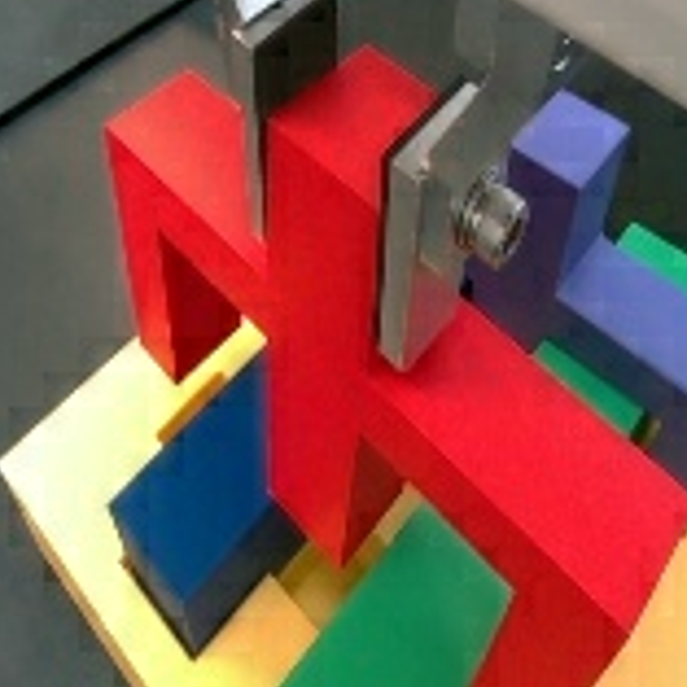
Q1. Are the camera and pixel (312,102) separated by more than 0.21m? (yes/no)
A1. No

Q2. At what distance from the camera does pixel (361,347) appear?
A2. About 0.144m

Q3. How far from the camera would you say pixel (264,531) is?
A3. About 0.211m

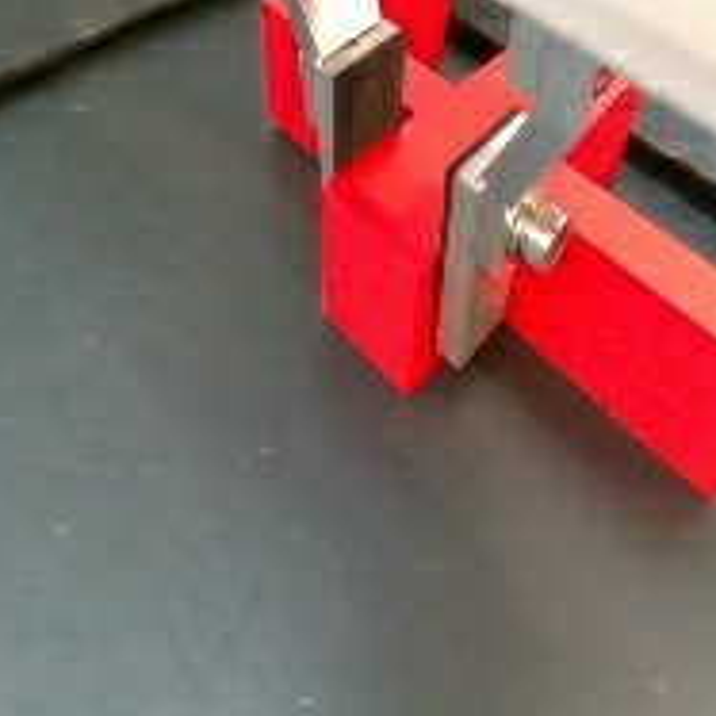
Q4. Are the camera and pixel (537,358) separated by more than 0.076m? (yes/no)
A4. Yes

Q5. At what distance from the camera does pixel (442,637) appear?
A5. About 0.114m

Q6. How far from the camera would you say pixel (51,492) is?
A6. About 0.129m

